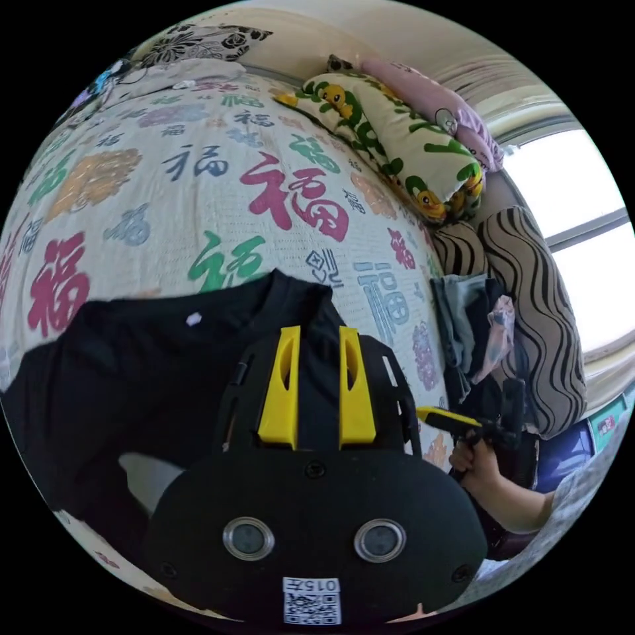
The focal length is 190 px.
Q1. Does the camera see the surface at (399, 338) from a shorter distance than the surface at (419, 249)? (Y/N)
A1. Y

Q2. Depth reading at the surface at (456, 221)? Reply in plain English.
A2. It's 639 mm away.

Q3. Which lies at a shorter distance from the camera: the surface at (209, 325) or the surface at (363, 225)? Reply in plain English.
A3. The surface at (209, 325) is the nearer one.

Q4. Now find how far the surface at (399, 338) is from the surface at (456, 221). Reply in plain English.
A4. ~741 mm

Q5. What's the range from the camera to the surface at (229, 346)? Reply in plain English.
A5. Maybe 172 mm.

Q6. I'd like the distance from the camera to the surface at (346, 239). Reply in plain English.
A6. Maybe 326 mm.

